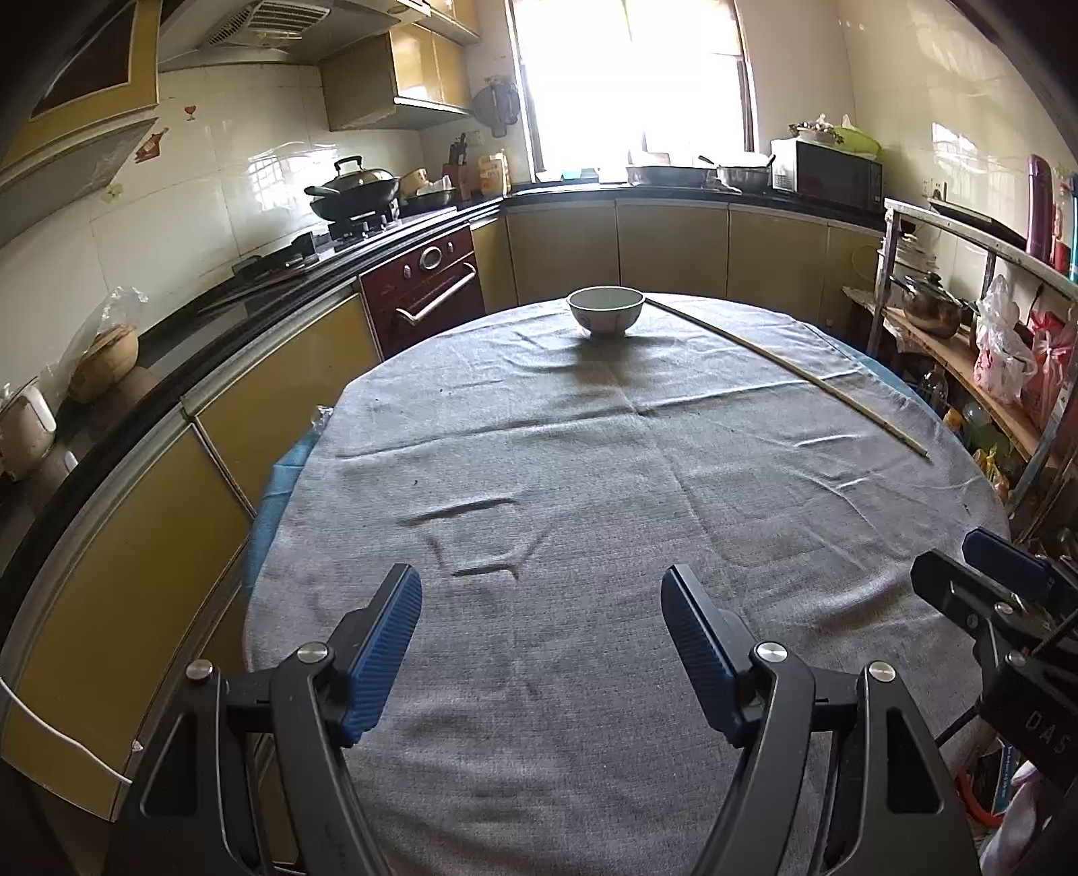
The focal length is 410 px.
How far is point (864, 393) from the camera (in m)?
0.422
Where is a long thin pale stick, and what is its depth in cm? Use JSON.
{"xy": [794, 368], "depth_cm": 47.7}
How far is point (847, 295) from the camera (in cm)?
112.3
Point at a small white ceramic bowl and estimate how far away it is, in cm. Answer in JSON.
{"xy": [605, 310], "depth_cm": 54.7}
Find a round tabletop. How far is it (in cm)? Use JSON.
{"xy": [607, 506], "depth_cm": 34.3}
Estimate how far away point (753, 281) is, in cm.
132.8
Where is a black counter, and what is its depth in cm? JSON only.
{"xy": [270, 284], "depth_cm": 62.4}
